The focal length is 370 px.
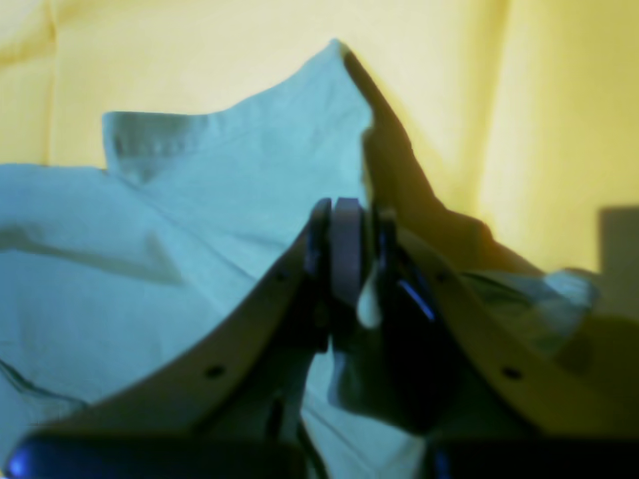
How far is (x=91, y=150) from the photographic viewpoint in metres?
0.222

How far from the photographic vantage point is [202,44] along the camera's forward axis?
191 mm

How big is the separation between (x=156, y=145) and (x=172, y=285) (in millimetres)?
65

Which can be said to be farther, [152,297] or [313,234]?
[152,297]

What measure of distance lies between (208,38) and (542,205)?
175mm

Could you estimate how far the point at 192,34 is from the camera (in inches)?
7.64

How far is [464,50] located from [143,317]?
0.189 meters

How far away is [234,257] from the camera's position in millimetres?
161

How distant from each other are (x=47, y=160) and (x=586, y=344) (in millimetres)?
296

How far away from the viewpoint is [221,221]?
0.163 meters

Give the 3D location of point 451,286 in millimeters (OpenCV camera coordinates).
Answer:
(30, 11, 79)

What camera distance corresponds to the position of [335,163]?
13.7cm

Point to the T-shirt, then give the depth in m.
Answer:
(131,265), 0.190 m

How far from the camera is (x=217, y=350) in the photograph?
65 mm

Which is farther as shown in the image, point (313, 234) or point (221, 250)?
point (221, 250)

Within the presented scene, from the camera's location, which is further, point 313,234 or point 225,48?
point 225,48

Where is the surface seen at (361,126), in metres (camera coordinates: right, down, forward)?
(0.016, -0.041, 0.132)

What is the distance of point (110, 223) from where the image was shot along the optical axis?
193 mm
